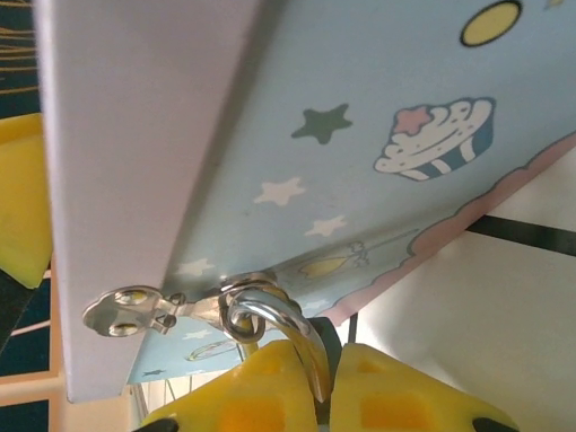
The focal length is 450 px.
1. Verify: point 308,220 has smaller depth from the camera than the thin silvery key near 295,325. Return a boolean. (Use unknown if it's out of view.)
unknown
2. Can you estimate how far point 195,406 is from point 481,129? (in centimetres)
Best guess: 5.9 cm.
3. Point 476,343 — depth? (in centimetres)
That's 8.8 cm.
4. Locate the padlock and estimate the distance from the camera (centimetres). (Use unknown if it's out of view.)
294,335, 8.3 cm
5. Give a pixel on a pale blue cartoon tin, and its distance along the optical axis in centimetres. (Use unknown if it's out of view.)
404,79, 5.3 cm
